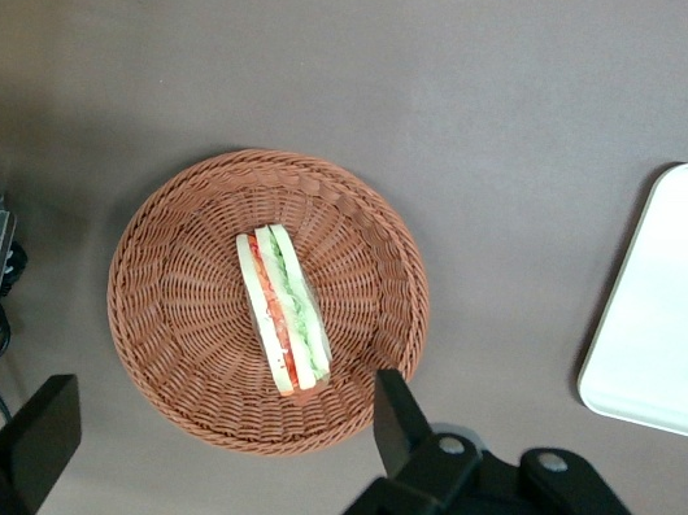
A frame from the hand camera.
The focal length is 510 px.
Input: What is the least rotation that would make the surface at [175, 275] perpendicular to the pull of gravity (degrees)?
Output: 5°
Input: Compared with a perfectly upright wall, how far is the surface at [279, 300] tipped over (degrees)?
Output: 49°
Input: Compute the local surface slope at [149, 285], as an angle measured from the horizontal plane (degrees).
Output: 60°
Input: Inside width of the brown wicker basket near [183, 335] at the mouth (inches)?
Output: 10.7 inches
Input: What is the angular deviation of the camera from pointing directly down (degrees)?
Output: 15°
